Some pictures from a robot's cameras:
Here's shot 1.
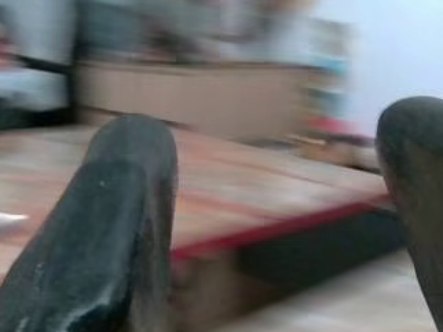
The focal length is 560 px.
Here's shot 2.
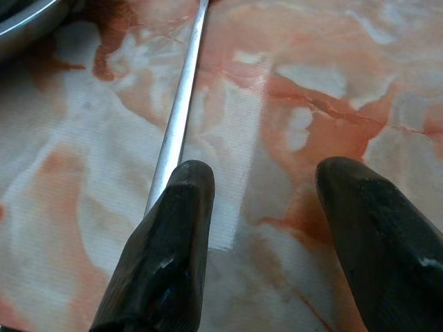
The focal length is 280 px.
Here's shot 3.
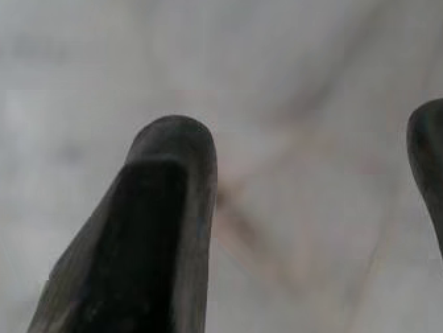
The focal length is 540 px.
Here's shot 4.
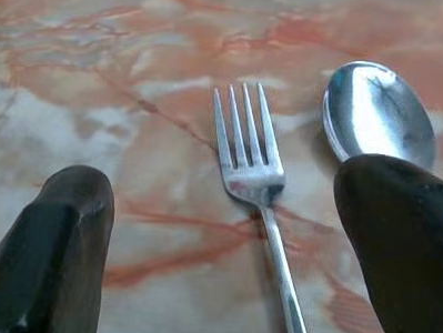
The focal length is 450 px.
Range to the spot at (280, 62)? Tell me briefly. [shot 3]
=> Estimated at 80.6 centimeters.
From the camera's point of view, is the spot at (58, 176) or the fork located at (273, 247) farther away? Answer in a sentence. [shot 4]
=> The fork located at (273, 247) is farther.
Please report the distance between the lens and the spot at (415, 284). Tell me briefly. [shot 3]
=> Around 68.5 centimeters.
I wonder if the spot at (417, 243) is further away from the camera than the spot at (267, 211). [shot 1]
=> No.
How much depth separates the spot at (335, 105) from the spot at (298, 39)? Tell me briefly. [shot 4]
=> Estimated 5.9 centimeters.
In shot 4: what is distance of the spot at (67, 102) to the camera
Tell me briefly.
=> About 21.4 centimeters.
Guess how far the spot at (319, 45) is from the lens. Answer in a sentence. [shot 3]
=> It's 80.7 centimeters away.
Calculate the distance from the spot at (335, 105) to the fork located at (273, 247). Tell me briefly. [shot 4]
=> Around 6.3 centimeters.
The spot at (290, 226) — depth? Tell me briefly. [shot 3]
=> Depth: 72.1 centimeters.
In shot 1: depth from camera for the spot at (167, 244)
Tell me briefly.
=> Looks like 7.7 centimeters.
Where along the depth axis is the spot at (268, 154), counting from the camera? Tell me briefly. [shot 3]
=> 76.0 centimeters from the camera.
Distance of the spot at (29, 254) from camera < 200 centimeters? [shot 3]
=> Yes.
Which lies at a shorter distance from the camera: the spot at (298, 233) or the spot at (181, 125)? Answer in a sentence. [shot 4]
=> The spot at (298, 233) is in front.
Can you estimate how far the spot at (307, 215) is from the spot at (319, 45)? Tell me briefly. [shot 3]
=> About 26.7 centimeters, straight-line.
